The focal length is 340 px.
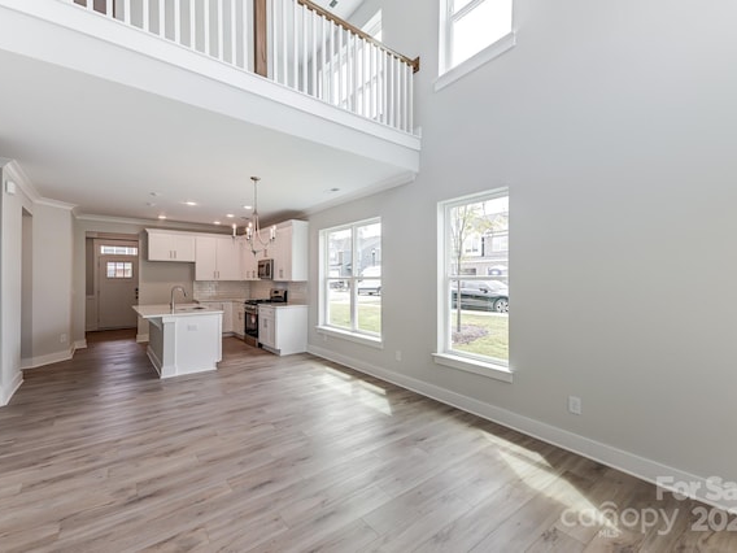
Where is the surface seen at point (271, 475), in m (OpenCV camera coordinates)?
(-0.64, 1.33, 2.31)

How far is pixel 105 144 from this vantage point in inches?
126

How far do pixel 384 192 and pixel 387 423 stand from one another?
2793 millimetres

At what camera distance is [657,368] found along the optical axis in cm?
222

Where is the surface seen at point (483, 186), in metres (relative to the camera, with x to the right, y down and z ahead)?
(1.11, -0.86, 3.26)

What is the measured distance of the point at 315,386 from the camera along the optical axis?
4.18 metres

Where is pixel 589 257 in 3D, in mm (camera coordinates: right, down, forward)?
(1667, -142, 2544)

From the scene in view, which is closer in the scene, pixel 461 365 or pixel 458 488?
pixel 458 488

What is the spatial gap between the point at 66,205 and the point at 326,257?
4263mm

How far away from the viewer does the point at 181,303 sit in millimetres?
7791

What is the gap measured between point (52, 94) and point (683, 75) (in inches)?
162

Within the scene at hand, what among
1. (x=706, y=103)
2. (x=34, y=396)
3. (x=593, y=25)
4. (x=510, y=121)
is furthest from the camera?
(x=34, y=396)

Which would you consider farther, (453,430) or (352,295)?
(352,295)

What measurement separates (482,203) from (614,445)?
2.29 meters

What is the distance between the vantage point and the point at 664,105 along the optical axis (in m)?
2.20

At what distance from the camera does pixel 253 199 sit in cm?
535

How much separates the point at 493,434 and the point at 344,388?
1796 millimetres

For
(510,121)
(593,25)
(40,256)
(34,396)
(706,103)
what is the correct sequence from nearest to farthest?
(706,103) < (593,25) < (510,121) < (34,396) < (40,256)

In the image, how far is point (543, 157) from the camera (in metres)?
2.82

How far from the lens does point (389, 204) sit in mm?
4405

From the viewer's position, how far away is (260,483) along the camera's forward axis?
7.29 feet

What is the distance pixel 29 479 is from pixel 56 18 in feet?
9.32

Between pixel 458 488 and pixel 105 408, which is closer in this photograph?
pixel 458 488
